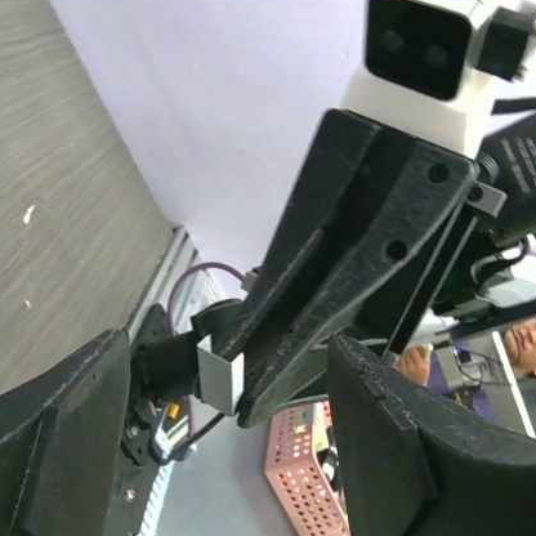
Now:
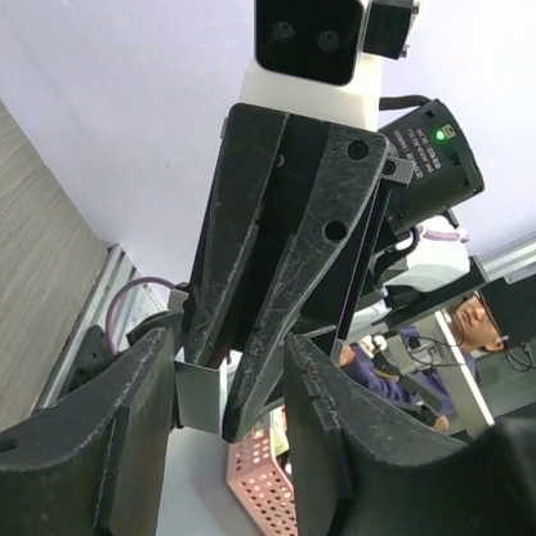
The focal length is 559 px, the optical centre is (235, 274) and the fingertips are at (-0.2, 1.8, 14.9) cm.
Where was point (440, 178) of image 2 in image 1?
out of view
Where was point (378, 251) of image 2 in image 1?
[477, 261]
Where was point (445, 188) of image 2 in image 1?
out of view
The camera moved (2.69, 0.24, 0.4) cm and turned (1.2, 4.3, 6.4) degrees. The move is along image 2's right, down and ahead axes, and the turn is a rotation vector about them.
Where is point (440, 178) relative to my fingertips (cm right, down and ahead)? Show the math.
Match in image 1: out of view, so can't triangulate
Depth ≈ 28.3 cm
Right of the camera = (x - centre x) · depth / focal length = (440 - 235) · 28.3 / 559 = 10.4 cm
Down from the camera = (y - centre y) · depth / focal length = (178 - 274) · 28.3 / 559 = -4.9 cm
Offset = (right, down, depth) - fingertips = (10.4, -4.9, 28.3) - (-0.2, 1.8, 14.9) = (10.6, -6.7, 13.4) cm
Between the fingers? no
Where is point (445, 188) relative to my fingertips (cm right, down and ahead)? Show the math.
Match in image 1: out of view, so can't triangulate
Depth ≈ 28.6 cm
Right of the camera = (x - centre x) · depth / focal length = (445 - 235) · 28.6 / 559 = 10.7 cm
Down from the camera = (y - centre y) · depth / focal length = (188 - 274) · 28.6 / 559 = -4.4 cm
Offset = (right, down, depth) - fingertips = (10.7, -4.4, 28.6) - (-0.2, 1.8, 14.9) = (10.9, -6.2, 13.7) cm
Between the fingers? no
